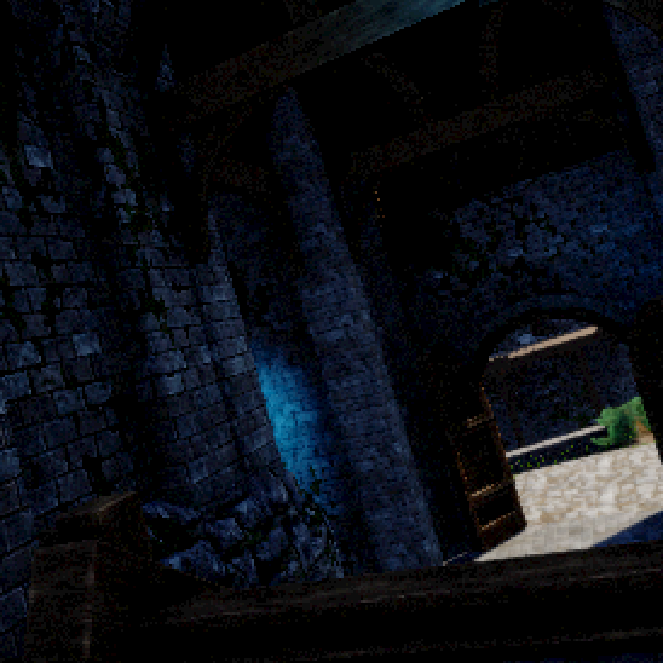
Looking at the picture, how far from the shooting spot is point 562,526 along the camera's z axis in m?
14.8

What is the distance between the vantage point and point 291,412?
13066 millimetres

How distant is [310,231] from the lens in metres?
12.4

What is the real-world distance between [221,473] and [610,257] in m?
9.83

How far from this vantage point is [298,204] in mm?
12425

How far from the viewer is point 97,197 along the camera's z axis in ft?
20.6

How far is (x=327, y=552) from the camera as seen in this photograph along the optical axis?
774 cm

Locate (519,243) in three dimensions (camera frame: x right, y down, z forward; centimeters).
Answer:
(321, -165, 1480)

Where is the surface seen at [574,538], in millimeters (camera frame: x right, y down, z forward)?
(3807, 3341, 13997)

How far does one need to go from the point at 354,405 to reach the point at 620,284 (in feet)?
17.4

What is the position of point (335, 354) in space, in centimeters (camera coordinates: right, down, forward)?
(-4, 33, 1247)

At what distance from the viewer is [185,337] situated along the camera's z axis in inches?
266

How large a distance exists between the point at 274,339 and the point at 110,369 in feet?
23.1

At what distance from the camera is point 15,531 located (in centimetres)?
424

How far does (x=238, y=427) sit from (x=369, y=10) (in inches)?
153

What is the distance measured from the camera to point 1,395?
14.3 feet
